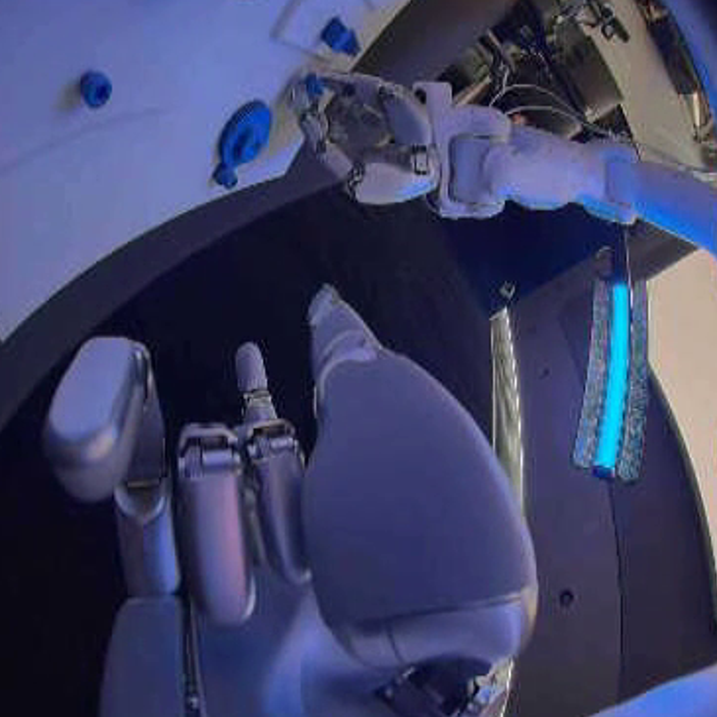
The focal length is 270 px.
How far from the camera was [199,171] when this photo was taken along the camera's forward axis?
0.664 ft

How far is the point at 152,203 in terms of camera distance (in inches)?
6.81

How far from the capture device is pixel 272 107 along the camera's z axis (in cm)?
22.2

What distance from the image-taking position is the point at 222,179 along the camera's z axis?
0.23 m

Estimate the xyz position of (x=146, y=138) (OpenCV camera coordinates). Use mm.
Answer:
(-138, -128, 123)

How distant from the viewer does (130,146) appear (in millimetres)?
114

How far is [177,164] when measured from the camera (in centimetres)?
17.0

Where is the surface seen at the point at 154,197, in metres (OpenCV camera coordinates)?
(-0.169, -0.118, 0.171)

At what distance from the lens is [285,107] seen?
24.1cm

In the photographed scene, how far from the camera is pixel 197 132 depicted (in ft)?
0.54

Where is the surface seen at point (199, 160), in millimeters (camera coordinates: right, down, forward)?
(-138, -151, 191)

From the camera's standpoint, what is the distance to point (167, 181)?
17.3 centimetres
